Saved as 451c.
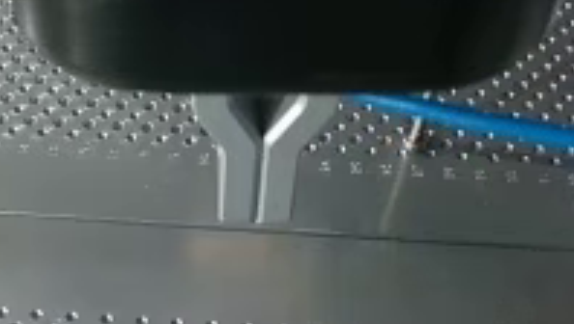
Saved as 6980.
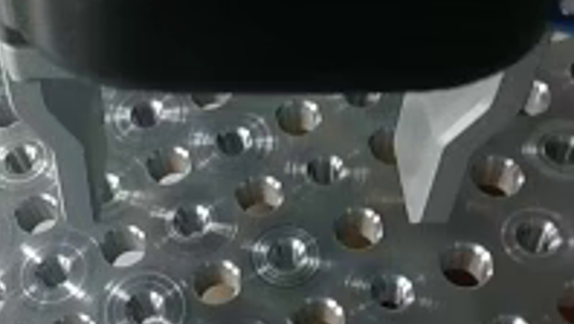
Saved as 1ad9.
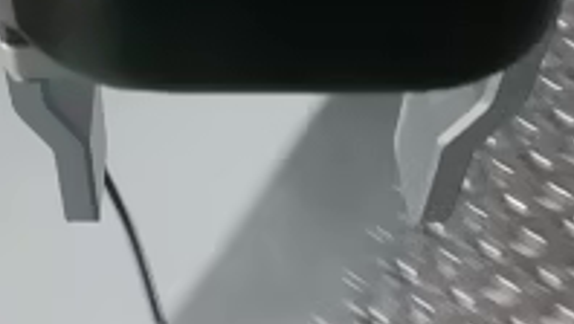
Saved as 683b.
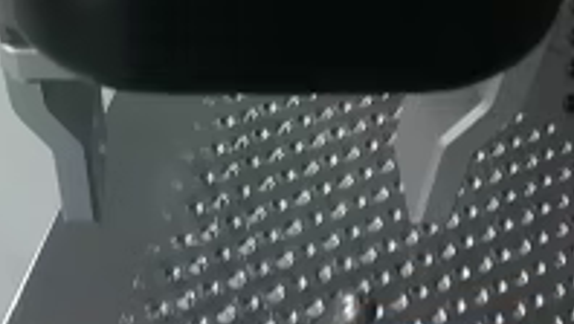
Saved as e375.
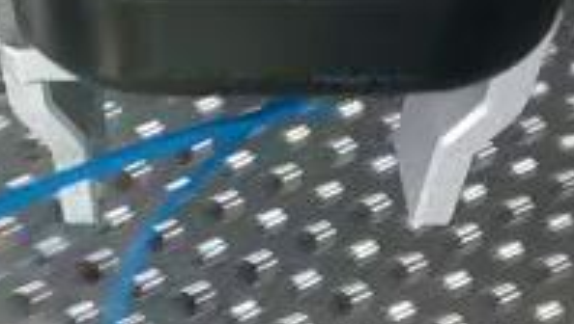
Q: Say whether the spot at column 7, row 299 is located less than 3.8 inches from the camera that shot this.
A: no
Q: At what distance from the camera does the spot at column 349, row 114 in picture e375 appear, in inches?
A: 10.8 inches
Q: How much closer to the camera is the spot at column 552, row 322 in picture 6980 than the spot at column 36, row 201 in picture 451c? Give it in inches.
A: 15.0 inches
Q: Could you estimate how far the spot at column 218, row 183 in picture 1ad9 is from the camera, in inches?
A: 13.5 inches
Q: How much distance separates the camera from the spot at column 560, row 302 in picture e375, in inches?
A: 10.6 inches
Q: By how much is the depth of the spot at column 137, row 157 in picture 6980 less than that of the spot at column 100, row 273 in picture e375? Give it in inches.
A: 2.2 inches
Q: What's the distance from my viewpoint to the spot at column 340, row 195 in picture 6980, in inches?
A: 6.8 inches
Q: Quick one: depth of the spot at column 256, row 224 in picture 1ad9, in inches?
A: 13.0 inches
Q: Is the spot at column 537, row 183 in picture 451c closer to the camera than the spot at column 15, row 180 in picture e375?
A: no
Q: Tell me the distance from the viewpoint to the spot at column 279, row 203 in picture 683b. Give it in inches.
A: 18.1 inches
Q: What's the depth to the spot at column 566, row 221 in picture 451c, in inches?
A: 22.5 inches
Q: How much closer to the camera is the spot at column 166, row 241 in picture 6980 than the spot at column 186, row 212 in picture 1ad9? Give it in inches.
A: 6.7 inches
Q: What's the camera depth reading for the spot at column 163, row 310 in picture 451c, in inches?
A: 19.7 inches
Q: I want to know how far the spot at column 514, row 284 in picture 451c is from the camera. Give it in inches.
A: 21.2 inches
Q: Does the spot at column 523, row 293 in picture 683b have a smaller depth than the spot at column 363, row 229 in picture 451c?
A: yes
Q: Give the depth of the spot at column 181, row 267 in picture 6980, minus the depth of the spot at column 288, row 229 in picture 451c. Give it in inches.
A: -15.0 inches
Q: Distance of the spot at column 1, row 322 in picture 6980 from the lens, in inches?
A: 6.3 inches
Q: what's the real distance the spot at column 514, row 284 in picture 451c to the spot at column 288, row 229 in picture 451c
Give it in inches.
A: 5.3 inches
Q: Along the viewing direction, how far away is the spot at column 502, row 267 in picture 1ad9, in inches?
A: 12.1 inches
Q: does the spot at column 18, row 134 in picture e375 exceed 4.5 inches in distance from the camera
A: yes
